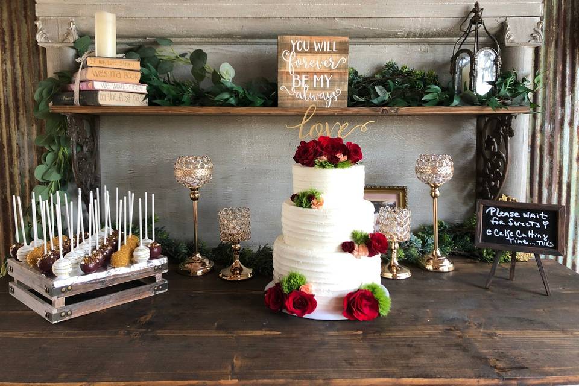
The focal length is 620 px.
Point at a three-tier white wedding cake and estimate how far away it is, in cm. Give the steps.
Pixel: (325, 236)
Opposite edges: (324, 318), (325, 157)
Size in the image = √((325 - 324)² + (318 - 157)²) = 161 px
Physical size ≈ 33.0 cm
Distance = focal length × physical size / size in the image = 620 × 33.0 / 161 = 127.1 cm
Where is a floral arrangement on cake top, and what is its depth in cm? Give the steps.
Pixel: (327, 153)
Opposite edges: (295, 153), (361, 153)
Size in the image = 361 - 295 = 66 px
Physical size ≈ 13.7 cm
Distance = focal length × physical size / size in the image = 620 × 13.7 / 66 = 128.7 cm
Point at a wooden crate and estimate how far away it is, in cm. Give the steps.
Pixel: (85, 289)
Opposite edges: (10, 294), (166, 281)
Size in the image = √((166 - 10)² + (294 - 281)²) = 157 px
Physical size ≈ 32.8 cm
Distance = focal length × physical size / size in the image = 620 × 32.8 / 157 = 129.5 cm
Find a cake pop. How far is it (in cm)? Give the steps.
Pixel: (61, 262)
Opposite edges: (57, 195), (62, 277)
Size in the image = √((62 - 57)² + (277 - 195)²) = 82 px
Physical size ≈ 16.4 cm
Distance = focal length × physical size / size in the image = 620 × 16.4 / 82 = 124.0 cm
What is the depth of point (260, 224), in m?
1.702
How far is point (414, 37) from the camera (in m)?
1.601
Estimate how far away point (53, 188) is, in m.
1.571
